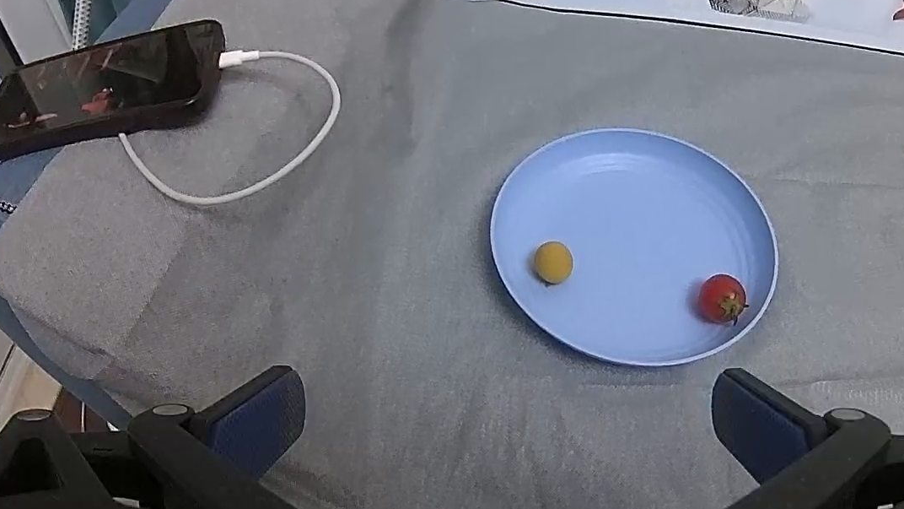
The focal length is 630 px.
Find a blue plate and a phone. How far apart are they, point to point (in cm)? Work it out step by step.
Blue plate: at (649, 215), depth ≈ 44.3 cm
Phone: at (158, 78), depth ≈ 29.1 cm
Difference in the image plane ≈ 29.6 cm
Depth difference = 44.3 - 29.1 = 15.2 cm
Distance = √(difference in the image plane² + depth difference²) = √(29.6² + 15.2²) = 33.3 cm
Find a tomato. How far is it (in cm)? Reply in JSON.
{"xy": [720, 295], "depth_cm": 37.8}
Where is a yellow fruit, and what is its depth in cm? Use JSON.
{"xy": [551, 264], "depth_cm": 39.7}
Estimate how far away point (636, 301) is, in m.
0.401
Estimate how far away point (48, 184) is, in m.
0.252
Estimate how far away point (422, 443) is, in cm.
34.5
